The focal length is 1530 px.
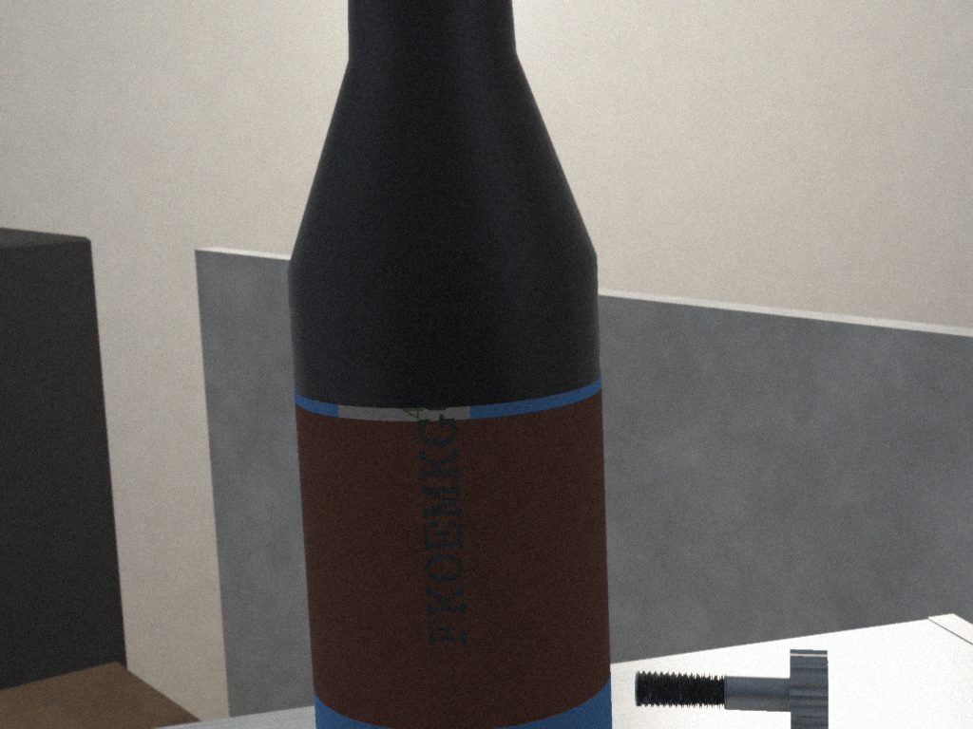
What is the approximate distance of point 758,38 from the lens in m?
3.229

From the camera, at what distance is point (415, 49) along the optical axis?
0.275 m

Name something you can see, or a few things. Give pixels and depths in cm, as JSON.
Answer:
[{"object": "bolt", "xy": [749, 690], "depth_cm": 40.0}]

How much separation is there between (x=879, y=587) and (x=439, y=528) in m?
0.537

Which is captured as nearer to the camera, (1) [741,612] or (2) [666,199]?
(1) [741,612]

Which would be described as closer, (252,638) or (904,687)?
(904,687)

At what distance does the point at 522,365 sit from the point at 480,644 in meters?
0.052

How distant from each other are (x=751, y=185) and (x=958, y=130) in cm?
48.2

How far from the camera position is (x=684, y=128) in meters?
3.232

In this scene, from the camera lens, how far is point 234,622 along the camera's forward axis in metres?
1.409

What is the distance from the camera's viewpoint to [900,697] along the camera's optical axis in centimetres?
42.8

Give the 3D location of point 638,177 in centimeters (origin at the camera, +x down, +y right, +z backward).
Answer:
(-39.4, 31.9, -323.2)

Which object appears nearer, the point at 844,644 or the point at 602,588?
the point at 602,588

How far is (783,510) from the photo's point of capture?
2.666 ft

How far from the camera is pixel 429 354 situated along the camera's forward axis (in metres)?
0.270

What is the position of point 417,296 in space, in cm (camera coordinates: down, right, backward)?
(-1.2, -1.2, -26.9)

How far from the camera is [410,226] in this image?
0.885ft

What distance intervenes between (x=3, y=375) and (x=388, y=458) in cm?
135.0
